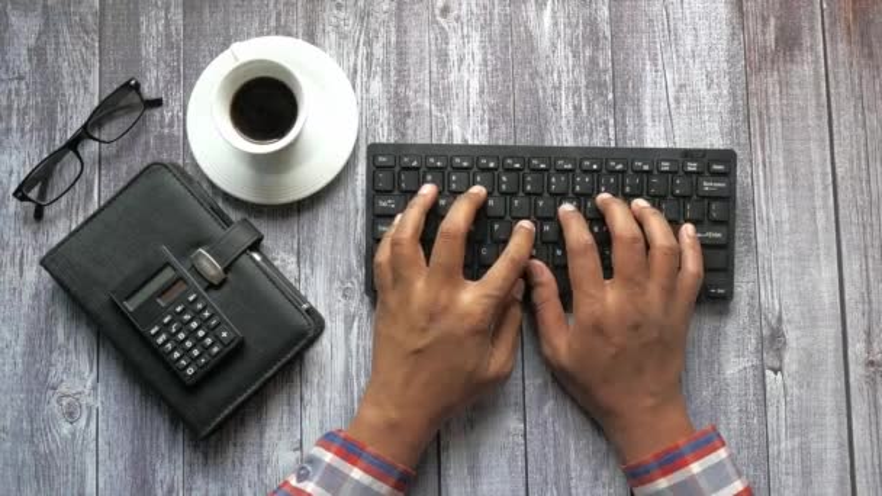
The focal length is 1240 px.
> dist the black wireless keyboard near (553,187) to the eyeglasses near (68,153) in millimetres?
Straight line: 395 mm.
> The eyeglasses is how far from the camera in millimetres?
Estimated at 1013 mm.
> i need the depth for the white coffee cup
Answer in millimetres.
The depth is 940 mm.
